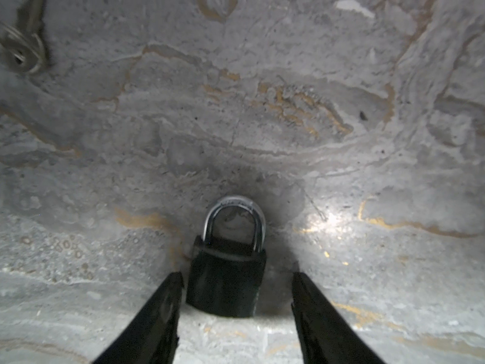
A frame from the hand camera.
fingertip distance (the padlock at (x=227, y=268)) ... 2 cm
